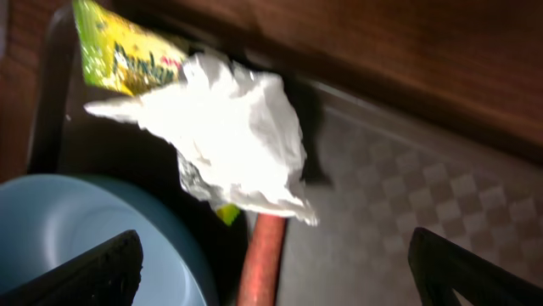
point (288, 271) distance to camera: 20 centimeters.
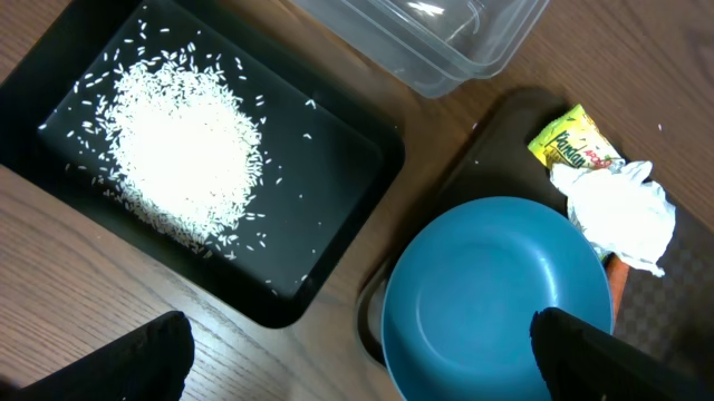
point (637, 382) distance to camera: 6 centimeters.
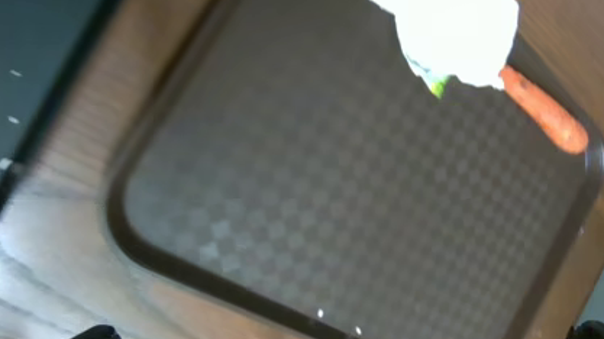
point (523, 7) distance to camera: 41 centimeters.
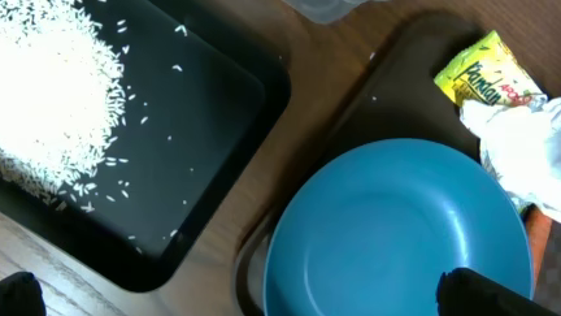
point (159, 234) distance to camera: 31 centimeters.
